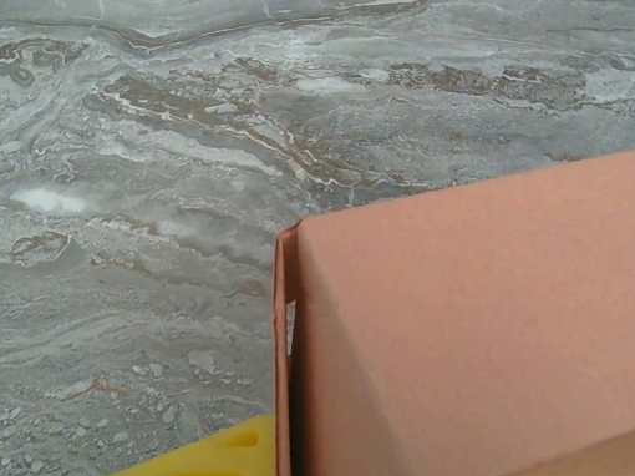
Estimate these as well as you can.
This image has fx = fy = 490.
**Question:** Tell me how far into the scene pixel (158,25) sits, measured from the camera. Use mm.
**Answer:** approx. 307 mm

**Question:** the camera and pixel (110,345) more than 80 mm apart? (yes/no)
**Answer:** yes

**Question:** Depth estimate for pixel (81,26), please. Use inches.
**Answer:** approx. 11.8 in

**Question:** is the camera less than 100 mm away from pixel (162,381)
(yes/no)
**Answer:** no

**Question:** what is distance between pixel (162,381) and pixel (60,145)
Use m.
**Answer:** approx. 0.136 m

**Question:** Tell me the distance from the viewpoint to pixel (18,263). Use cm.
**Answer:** approx. 18.3 cm

